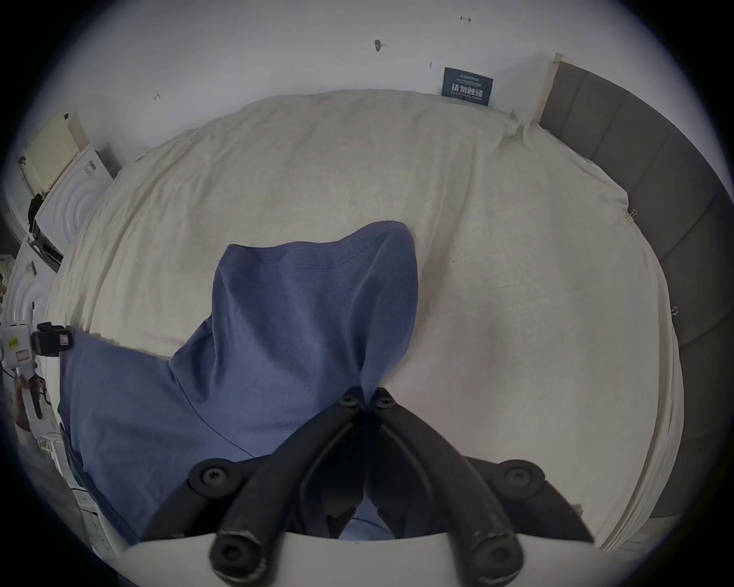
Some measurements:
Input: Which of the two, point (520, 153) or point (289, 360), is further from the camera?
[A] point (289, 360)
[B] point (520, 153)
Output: B
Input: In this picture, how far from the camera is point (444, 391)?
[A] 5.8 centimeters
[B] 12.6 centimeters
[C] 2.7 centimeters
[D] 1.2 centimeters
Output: B
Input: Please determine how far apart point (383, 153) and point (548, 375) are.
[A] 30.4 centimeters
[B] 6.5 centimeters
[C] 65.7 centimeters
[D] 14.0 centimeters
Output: A
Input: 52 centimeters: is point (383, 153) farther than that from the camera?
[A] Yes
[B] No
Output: B
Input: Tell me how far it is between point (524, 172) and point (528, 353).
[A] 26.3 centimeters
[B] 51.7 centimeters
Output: A
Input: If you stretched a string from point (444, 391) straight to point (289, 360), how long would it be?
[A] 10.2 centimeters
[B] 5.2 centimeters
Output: A
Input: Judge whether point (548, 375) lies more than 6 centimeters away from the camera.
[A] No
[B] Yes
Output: B
